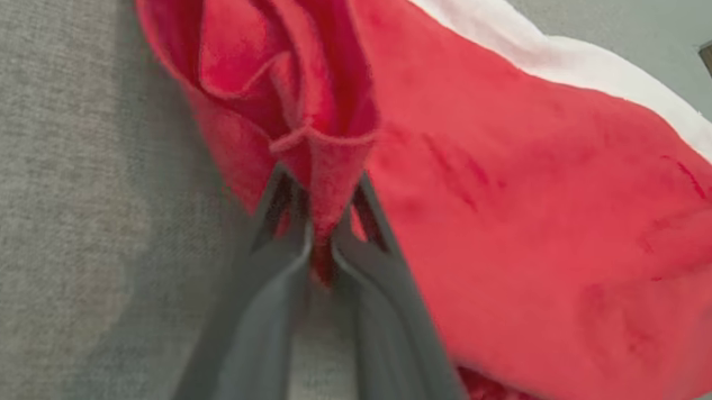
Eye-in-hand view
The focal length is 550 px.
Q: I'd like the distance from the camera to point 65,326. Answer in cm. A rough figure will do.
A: approximately 10 centimeters
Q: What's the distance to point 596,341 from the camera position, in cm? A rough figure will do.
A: approximately 19 centimeters
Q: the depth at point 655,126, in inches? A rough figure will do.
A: approximately 10 inches
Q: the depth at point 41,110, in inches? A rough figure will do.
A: approximately 4 inches
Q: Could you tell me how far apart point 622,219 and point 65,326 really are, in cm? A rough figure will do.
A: approximately 20 centimeters
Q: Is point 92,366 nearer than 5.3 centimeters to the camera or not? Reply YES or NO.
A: NO
